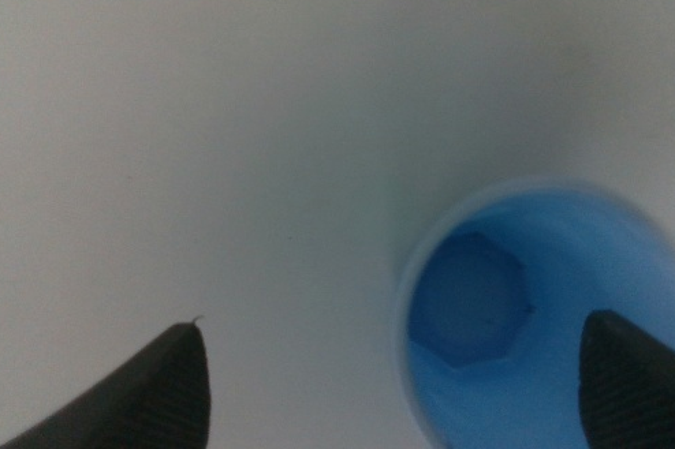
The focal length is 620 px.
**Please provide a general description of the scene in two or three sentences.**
A blue cup with a round rim is seen from above on a plain, pale grey surface, and it is partly cut off by the edge of the photo. Two dark gripper fingers reach in from the lower left and lower right, with the right one overlapping the view of the cup. The image is somewhat blurry and dimly lit.

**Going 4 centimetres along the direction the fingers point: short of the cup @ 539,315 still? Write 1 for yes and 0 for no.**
1

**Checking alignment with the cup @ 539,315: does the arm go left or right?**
right

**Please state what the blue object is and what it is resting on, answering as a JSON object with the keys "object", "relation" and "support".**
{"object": "blue cup", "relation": "on", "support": "pale grey surface"}

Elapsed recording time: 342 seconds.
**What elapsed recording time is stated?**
342 seconds.

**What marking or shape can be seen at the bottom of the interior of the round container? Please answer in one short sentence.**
A darker, polygon-shaped area is visible at the bottom.

